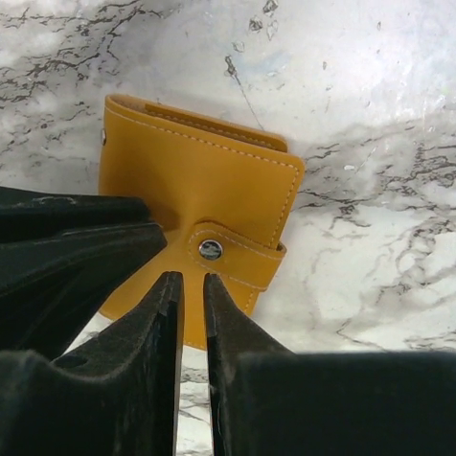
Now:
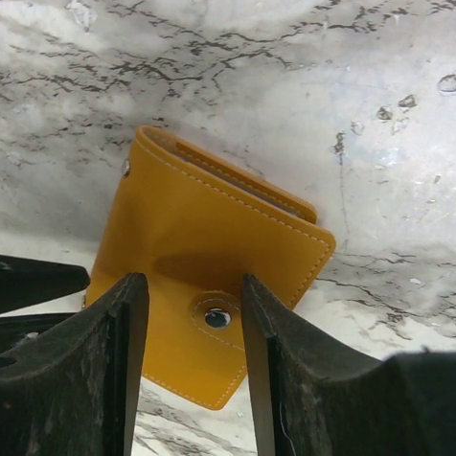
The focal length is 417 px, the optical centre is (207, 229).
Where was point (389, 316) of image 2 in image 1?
[342, 210]
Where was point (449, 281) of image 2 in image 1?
[378, 156]
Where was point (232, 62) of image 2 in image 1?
[116, 30]
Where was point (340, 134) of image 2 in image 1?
[227, 57]
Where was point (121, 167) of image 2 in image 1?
[67, 158]
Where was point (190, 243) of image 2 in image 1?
moved
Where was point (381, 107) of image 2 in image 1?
[250, 20]
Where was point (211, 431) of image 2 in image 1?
hidden
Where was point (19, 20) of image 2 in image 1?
out of view
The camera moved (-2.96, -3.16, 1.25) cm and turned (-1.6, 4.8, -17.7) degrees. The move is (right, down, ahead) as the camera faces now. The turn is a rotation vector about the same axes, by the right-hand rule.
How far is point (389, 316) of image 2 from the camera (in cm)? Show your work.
In image 1: (342, 210)
Lens distortion: small
With the camera's turn undone = (342, 210) rotated by (1.6, -4.8, 17.7) degrees = (306, 235)
Shift in x = 306 - 389 = -83 px
Pixels from centre = 306 - 207 = 99 px
Depth = (focal length * move right - pixels from centre * move ahead) / shift = (417 * (-2.96) - 99 * 1.25) / (-83) = (-1234.32 - 123.75) / (-83) = -1358.07 / (-83) = 16.4 cm
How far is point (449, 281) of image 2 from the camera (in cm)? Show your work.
In image 1: (378, 156)
Lens distortion: small
With the camera's turn undone = (378, 156) rotated by (1.6, -4.8, 17.7) degrees = (355, 195)
Shift in x = 355 - 449 = -94 px
Pixels from centre = 355 - 207 = 148 px
Depth = (focal length * move right - pixels from centre * move ahead) / shift = (417 * (-2.96) - 148 * 1.25) / (-94) = (-1234.32 - 185) / (-94) = -1419.32 / (-94) = 15.1 cm
